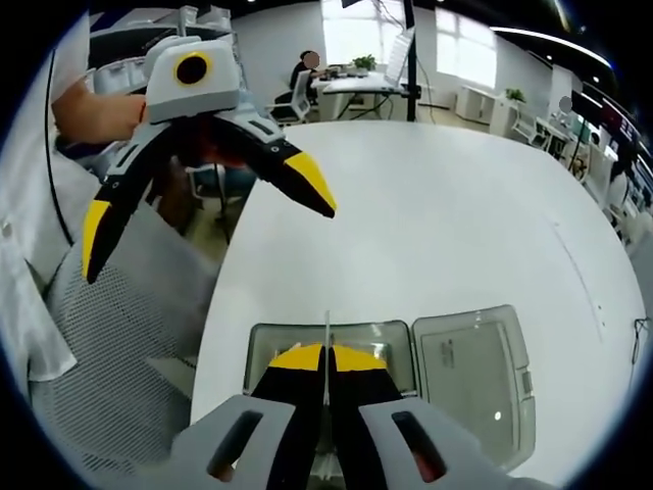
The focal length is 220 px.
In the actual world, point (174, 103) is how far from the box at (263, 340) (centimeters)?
They're about 19.4 cm apart.
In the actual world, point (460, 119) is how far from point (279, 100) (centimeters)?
They're about 349.3 cm apart.
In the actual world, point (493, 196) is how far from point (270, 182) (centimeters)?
They're about 37.8 cm apart.
